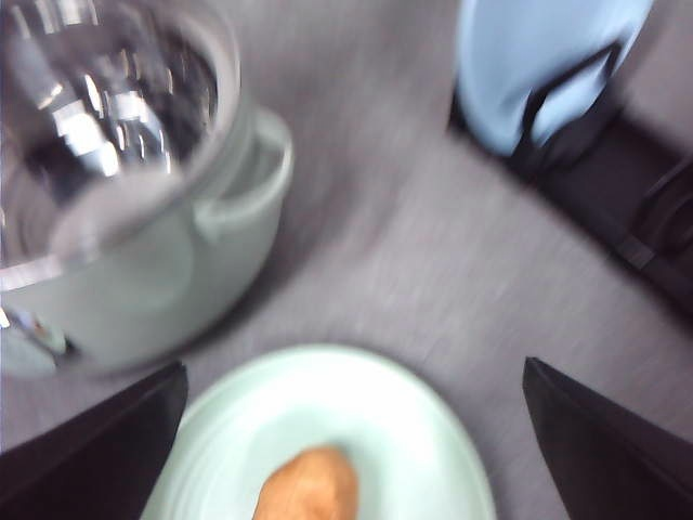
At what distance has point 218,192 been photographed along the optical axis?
26.7cm

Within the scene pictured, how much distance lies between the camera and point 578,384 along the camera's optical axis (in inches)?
4.19

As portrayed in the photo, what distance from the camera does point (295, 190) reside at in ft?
1.375

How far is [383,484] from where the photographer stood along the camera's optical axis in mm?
295

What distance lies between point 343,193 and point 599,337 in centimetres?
22.2

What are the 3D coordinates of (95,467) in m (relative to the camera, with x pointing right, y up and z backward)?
(-0.043, -0.035, -0.081)

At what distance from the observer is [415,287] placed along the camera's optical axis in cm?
36.6

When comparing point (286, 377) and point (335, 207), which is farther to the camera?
point (335, 207)

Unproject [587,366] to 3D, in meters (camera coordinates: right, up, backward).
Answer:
(0.155, -0.072, -0.330)

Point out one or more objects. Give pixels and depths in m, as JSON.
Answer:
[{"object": "potato", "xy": [312, 485], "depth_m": 0.252}, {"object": "plate", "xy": [325, 401], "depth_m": 0.320}]

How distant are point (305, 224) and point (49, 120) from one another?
0.210 meters

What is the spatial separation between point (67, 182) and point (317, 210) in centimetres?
20.0

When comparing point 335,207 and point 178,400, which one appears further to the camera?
point 335,207

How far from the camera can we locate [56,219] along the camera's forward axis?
0.378 meters

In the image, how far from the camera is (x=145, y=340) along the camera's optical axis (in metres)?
0.299

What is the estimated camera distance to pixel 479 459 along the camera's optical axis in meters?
0.304

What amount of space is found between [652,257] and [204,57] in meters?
0.332

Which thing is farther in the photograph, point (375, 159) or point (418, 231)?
point (375, 159)
